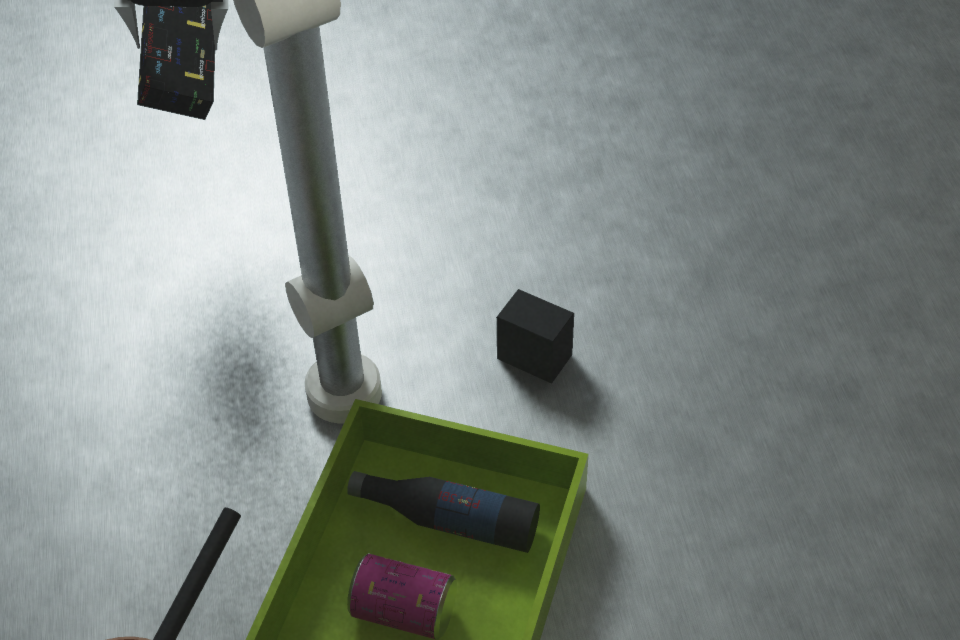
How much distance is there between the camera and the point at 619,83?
2.232 meters

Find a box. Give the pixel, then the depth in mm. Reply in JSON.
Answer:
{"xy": [535, 335], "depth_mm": 1780}

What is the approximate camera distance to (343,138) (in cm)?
216.0

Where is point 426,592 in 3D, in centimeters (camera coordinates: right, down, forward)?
(-6.0, 30.5, 155.0)

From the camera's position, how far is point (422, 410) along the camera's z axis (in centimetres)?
181.1

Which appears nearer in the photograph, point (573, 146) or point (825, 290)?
point (825, 290)

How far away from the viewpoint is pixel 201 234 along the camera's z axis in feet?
6.659

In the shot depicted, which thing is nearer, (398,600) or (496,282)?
(398,600)

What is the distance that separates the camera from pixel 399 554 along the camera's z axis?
1667 mm

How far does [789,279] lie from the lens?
1.948 meters

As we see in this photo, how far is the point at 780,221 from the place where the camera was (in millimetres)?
2023

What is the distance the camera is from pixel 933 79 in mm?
2223

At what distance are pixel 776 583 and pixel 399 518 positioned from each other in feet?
1.504

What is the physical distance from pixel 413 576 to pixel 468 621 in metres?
0.096

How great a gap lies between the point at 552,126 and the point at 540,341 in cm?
50.8

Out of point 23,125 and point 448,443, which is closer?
point 448,443

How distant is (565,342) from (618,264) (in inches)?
8.22

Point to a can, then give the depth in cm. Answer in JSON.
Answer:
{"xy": [402, 596], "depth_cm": 155.1}

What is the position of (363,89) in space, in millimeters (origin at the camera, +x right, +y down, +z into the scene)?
(-188, -372, 2236)
